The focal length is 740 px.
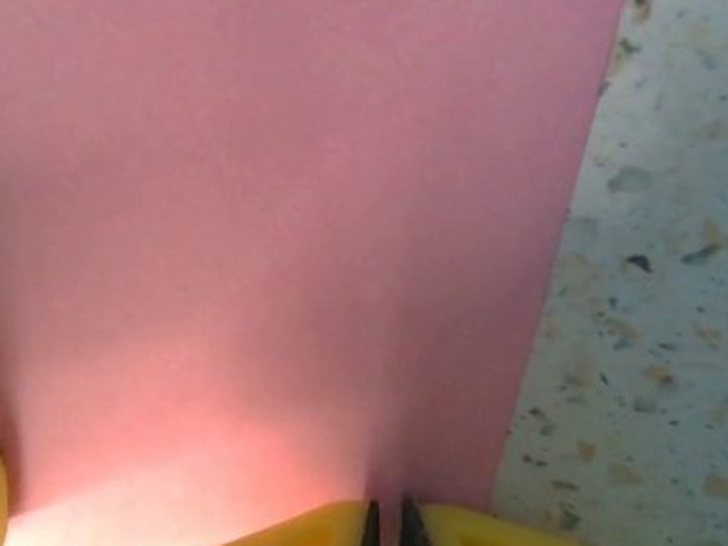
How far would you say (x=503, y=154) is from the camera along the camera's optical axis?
0.072 metres

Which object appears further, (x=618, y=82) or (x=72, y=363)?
(x=72, y=363)

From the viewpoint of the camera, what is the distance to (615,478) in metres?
0.080

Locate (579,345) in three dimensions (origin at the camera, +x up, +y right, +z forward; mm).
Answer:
(-8, 22, 77)

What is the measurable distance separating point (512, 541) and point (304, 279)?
3.5 centimetres

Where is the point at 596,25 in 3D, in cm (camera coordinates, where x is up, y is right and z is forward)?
(2.3, 2.1, 6.7)

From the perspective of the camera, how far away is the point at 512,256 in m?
0.076

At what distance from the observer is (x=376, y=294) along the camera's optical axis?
3.15 inches

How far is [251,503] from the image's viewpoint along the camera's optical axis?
9.4cm

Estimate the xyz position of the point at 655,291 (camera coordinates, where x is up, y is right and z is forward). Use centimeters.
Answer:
(-0.2, 2.9, 7.2)

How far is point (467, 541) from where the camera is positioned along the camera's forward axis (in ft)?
0.255

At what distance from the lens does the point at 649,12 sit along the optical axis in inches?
2.57

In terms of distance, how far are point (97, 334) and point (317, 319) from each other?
1.11 inches

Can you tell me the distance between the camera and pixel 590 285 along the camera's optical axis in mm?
75

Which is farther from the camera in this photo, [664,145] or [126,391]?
[126,391]

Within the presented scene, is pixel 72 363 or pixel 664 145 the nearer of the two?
pixel 664 145

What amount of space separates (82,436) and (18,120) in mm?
40

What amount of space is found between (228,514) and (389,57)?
6.0cm

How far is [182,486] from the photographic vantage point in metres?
0.095

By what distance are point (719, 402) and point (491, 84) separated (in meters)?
0.039
